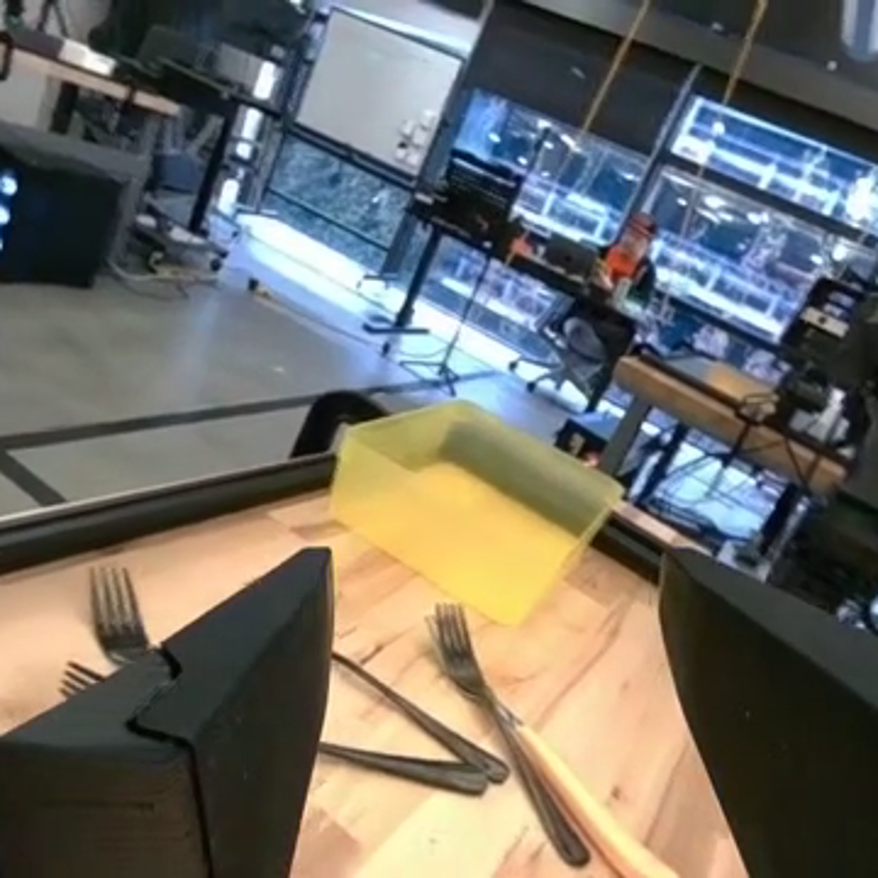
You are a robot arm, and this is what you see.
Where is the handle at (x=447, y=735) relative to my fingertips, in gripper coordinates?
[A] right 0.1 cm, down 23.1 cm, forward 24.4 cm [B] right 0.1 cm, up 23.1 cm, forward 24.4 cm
[A]

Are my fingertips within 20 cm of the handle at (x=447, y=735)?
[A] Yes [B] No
[B]

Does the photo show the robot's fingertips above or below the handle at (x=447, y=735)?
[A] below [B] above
[B]

